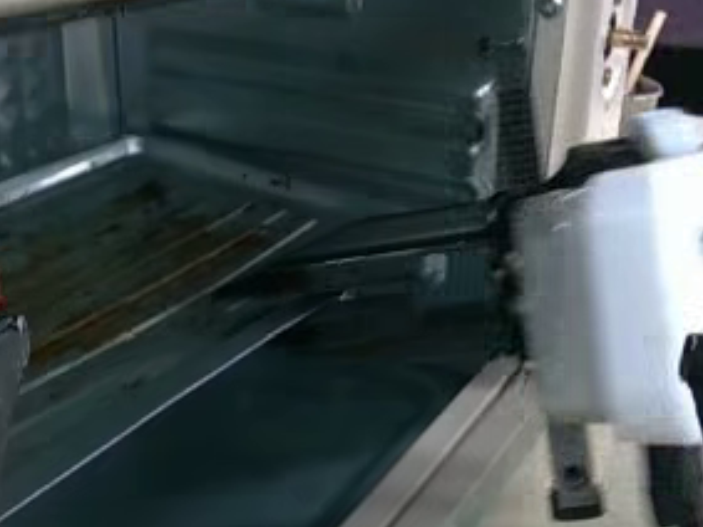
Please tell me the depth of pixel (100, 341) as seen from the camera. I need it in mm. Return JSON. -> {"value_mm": 318}
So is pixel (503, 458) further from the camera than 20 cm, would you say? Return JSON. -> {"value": true}
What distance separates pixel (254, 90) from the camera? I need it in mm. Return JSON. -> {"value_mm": 418}
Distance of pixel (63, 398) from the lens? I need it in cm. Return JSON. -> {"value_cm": 27.3}
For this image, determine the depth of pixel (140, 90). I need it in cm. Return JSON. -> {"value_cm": 45.3}
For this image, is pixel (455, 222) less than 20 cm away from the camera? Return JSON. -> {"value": false}
